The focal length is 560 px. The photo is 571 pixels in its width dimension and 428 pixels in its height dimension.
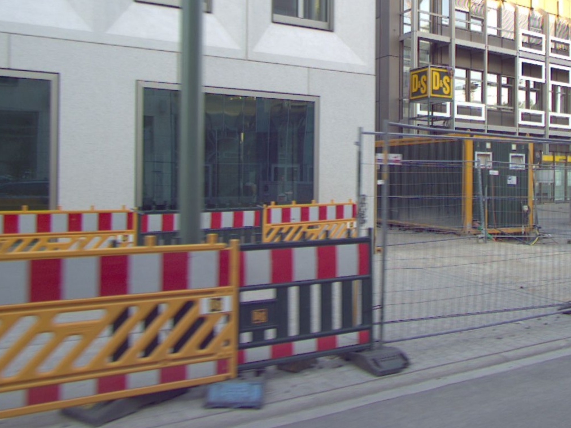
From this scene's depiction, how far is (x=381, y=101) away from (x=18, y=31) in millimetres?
20238

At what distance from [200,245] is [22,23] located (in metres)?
6.45

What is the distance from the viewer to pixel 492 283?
8196 millimetres

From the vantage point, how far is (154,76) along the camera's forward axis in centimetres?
934

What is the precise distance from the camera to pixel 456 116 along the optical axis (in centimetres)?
2867

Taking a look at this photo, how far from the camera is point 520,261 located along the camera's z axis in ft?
33.9

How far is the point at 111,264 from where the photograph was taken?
8.42 m

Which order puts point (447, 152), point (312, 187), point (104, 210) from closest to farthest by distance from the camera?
point (104, 210)
point (312, 187)
point (447, 152)

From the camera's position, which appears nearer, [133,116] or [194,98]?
[194,98]

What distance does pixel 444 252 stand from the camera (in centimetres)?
1112

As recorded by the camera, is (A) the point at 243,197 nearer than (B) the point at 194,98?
No

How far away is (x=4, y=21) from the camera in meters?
8.36

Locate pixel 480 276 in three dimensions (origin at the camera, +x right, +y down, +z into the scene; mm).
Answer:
(3057, 941, 8654)

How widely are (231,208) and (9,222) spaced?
3.20 meters

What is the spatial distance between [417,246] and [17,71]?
840 centimetres

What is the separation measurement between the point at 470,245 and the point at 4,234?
9.10 m

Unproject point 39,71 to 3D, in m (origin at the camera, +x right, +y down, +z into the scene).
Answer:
(-3.76, -2.11, 8.60)

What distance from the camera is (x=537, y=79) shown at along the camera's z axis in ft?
105

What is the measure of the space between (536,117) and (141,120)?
28800 millimetres

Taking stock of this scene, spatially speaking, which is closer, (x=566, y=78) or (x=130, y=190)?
(x=130, y=190)

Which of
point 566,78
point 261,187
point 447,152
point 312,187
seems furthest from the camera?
point 566,78

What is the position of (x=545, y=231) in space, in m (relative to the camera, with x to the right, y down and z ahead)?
(7.73, 0.50, 16.21)

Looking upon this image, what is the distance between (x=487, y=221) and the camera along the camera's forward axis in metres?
15.0
